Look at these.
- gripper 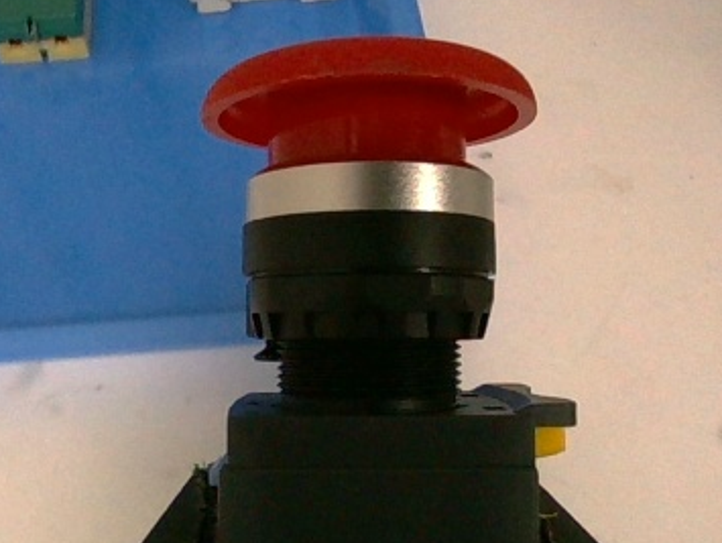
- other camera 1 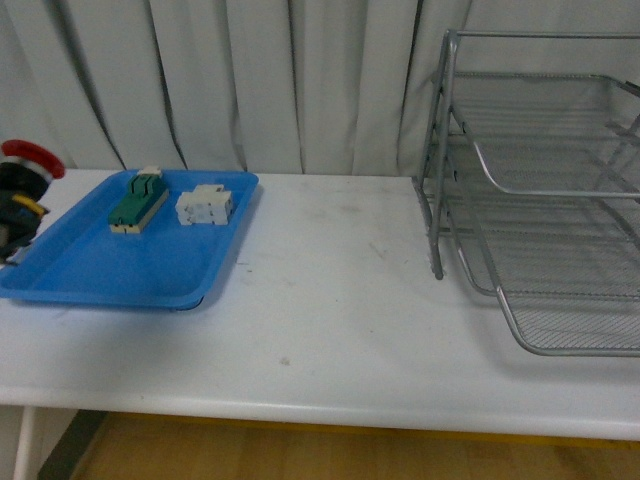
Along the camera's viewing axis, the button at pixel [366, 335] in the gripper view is eight centimetres out.
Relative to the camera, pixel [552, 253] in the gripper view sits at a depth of thirty-five centimetres.
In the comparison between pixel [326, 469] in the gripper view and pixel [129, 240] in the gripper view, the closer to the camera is pixel [326, 469] in the gripper view.
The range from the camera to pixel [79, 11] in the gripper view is thirty-seven centimetres.
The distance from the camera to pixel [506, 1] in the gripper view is forty-three centimetres.
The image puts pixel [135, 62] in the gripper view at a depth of thirty-nine centimetres.
